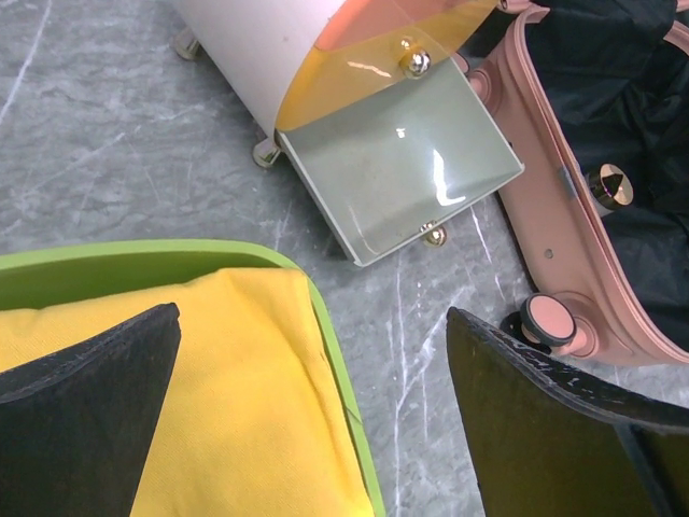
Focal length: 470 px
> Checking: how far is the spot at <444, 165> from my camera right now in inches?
18.0 in.
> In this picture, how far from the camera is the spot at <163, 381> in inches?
5.3 in.
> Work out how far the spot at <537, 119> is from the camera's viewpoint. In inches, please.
17.6 in.
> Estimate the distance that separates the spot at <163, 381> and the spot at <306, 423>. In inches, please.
6.3 in.
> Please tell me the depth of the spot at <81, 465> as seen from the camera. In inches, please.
3.5 in.
